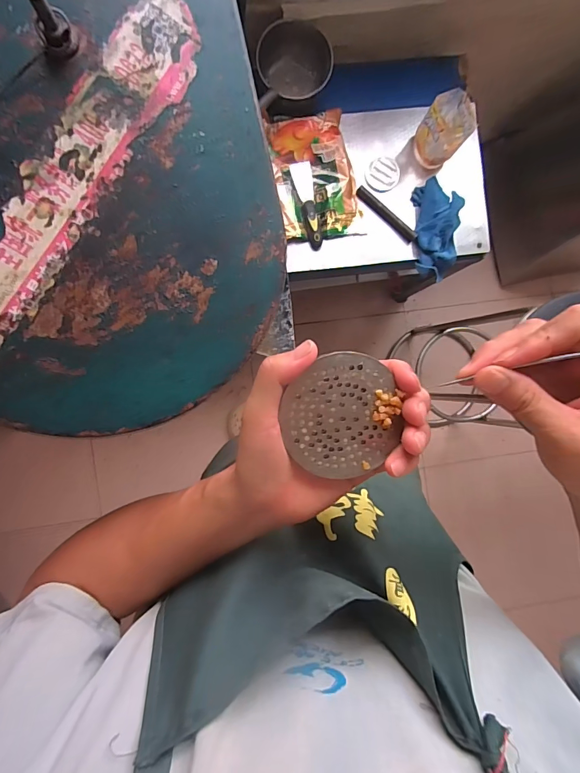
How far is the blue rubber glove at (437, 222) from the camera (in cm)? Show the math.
Edges: (434, 176), (420, 273)
Physical span ≈ 24.5 cm
Apparent span = √((434 - 420)² + (273 - 176)²) = 98 px
Focal length ≈ 400 px
Distance = focal length × physical span / apparent span = 400 × 24.5 / 98 = 100.0 cm
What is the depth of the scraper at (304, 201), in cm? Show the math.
Edges: (299, 162), (313, 251)
Physical span ≈ 21.9 cm
Apparent span = √((313 - 299)² + (251 - 162)²) = 90 px
Distance = focal length × physical span / apparent span = 400 × 21.9 / 90 = 97.3 cm
